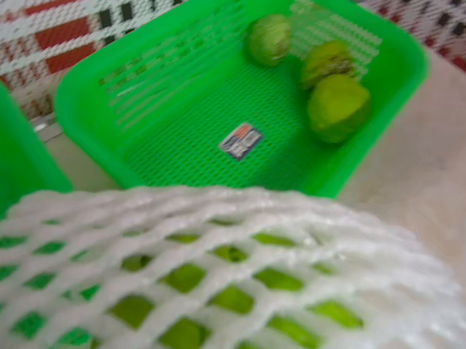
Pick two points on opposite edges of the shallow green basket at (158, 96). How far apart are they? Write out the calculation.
Physical size: about 35.8 cm
Edge pixels: (69, 71), (416, 89)
Size in the image = sqrt((416 - 69)^2 + (89 - 71)^2) = 347 px
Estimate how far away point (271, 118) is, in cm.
41.6
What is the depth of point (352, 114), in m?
0.35
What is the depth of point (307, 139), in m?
0.40
